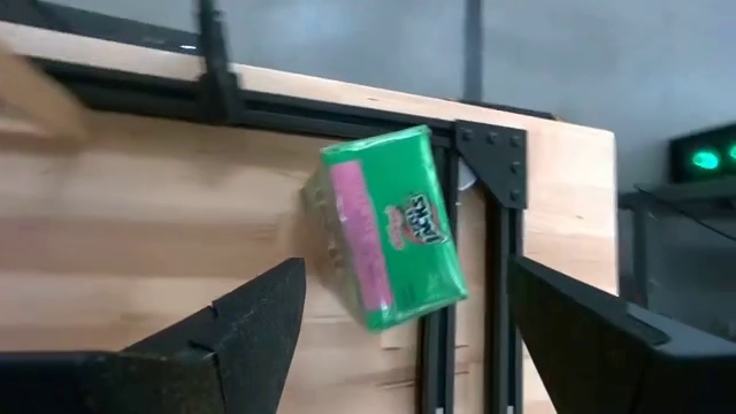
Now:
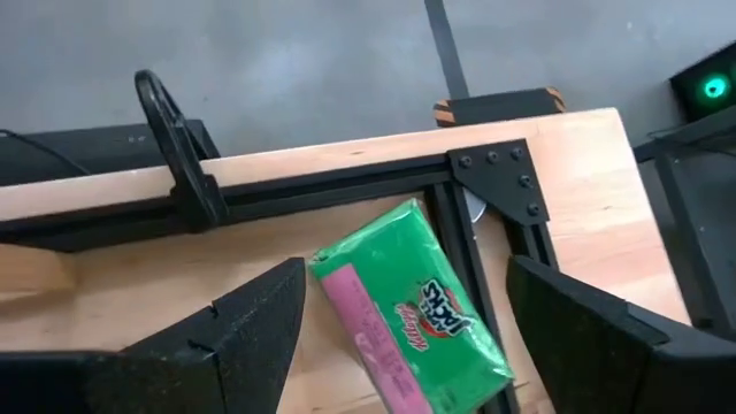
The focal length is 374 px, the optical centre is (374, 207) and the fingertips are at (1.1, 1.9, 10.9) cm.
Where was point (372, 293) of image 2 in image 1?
[370, 190]
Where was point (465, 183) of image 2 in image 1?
[462, 153]
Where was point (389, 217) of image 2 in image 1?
[399, 134]
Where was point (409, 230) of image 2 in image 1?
[414, 149]
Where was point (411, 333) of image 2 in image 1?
[392, 232]
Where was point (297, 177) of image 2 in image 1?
[314, 102]
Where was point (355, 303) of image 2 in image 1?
[354, 193]
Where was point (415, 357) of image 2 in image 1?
[391, 252]
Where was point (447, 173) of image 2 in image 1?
[449, 140]
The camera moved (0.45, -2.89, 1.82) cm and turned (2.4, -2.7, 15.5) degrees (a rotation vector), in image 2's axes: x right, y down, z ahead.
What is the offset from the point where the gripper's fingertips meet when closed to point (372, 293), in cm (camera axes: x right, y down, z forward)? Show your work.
Match in image 1: (370, 190)
Lens distortion: small
Without the rotation = (370, 190) rotated by (-2.4, 2.7, -15.5) degrees = (385, 205)
Shift in y = 205 - 293 = -88 px
Pixels from centre = 205 - 207 = -2 px
Depth = (focal length * move down - pixels from centre * move ahead) / shift = (374 * (-2.89) - (-2) * 1.82) / (-88) = (-1080.86 - (-3.64)) / (-88) = -1077.22 / (-88) = 12.2 cm
Right of the camera = (x - centre x) * depth / focal length = (372 - 374) * 12.2 / 374 = -0.1 cm
Down from the camera = (y - centre y) * depth / focal length = (293 - 207) * 12.2 / 374 = 2.8 cm
Offset = (right, down, depth) - fingertips = (-0.1, 2.8, 12.2) - (1.1, 1.9, 10.9) = (-1.2, 0.9, 1.3) cm
Between the fingers? maybe
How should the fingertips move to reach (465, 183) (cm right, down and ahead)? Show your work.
Match in image 1: (462, 153)
Lens distortion: small
Without the rotation = (462, 153) rotated by (-2.4, 2.7, -15.5) degrees = (464, 144)
Shift in y = 144 - 183 = -39 px
Pixels from centre = 144 - 207 = -63 px
Depth = (focal length * move down - pixels from centre * move ahead) / shift = (374 * (-2.89) - (-63) * 1.82) / (-39) = (-1080.86 - (-114.66)) / (-39) = -966.2 / (-39) = 24.8 cm
Right of the camera = (x - centre x) * depth / focal length = (465 - 374) * 24.8 / 374 = 6.0 cm
Down from the camera = (y - centre y) * depth / focal length = (183 - 207) * 24.8 / 374 = -1.6 cm
Offset = (right, down, depth) - fingertips = (6.0, -1.6, 24.8) - (1.1, 1.9, 10.9) = (4.9, -3.5, 13.9) cm
Between the fingers? no
